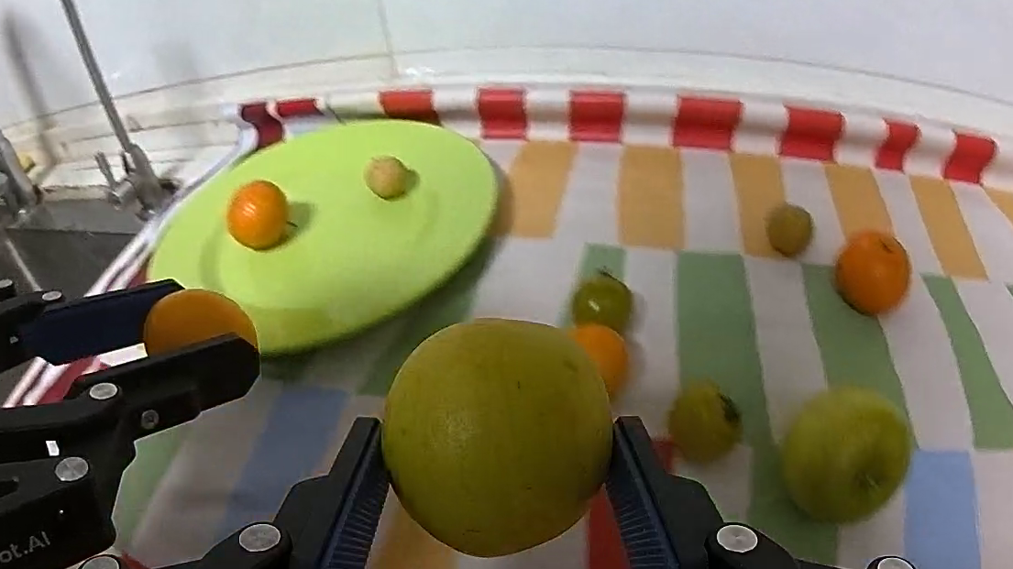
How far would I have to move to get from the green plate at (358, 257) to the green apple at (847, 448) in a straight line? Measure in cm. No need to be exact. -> Roughly 26 centimeters.
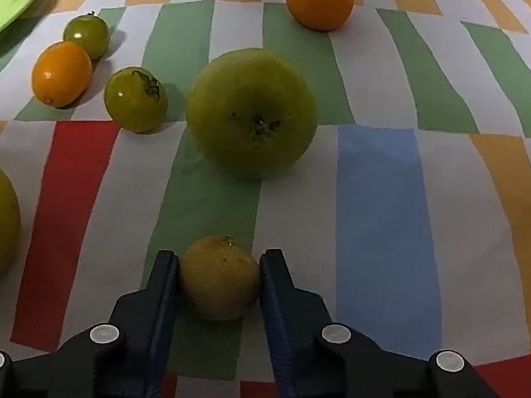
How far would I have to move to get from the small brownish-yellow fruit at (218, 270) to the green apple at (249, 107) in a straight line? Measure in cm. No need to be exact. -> Roughly 5 centimeters.
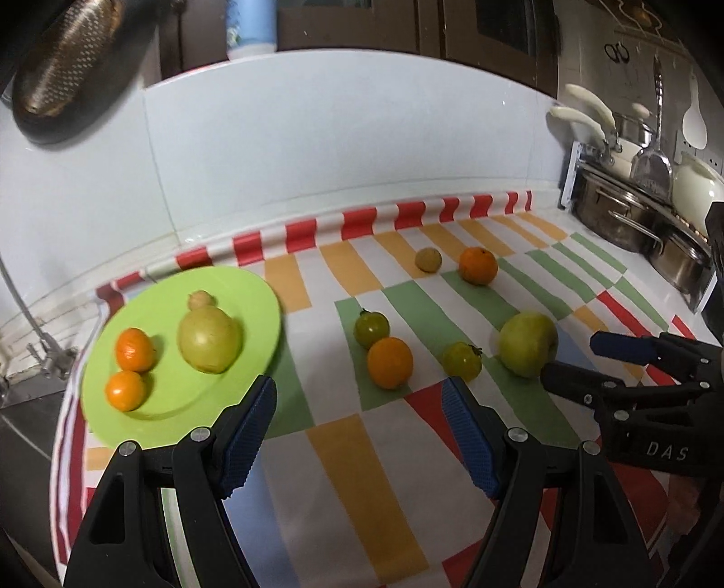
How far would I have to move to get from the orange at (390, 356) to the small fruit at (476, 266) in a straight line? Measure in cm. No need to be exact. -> Roughly 15 centimeters.
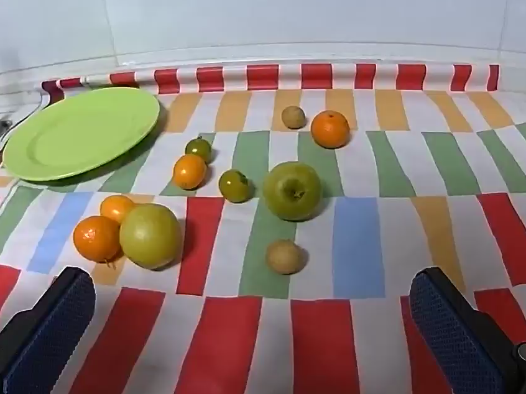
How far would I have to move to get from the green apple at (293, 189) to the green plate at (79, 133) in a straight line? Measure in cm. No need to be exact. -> Roughly 32 centimeters.
